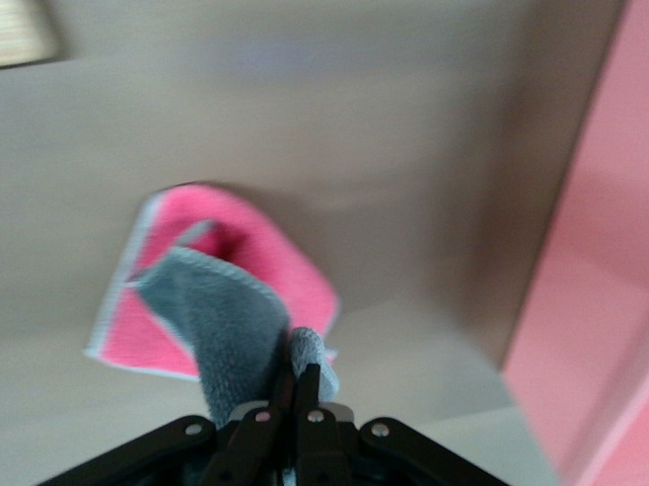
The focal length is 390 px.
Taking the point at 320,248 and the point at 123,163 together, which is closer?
the point at 123,163

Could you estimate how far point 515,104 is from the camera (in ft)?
0.697

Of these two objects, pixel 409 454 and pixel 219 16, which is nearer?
pixel 409 454

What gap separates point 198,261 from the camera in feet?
0.521

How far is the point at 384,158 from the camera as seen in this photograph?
0.703 feet

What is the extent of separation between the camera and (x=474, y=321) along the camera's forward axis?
297 mm

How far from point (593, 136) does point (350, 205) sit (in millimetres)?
143

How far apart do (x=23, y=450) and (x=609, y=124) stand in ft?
1.410

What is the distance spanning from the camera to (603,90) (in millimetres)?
212

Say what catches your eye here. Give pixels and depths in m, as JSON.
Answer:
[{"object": "cloth", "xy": [218, 304], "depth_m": 0.147}]

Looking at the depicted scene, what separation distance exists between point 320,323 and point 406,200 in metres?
0.096

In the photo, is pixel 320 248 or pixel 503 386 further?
pixel 503 386

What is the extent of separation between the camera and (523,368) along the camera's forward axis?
1.005 feet

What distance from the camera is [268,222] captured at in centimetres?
22.0

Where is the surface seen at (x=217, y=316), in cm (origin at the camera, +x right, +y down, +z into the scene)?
(-4.0, 2.6, 14.5)

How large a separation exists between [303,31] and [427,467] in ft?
0.569

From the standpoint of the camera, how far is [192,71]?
0.174 meters

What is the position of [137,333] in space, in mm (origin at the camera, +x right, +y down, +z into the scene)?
(-107, 50, 221)
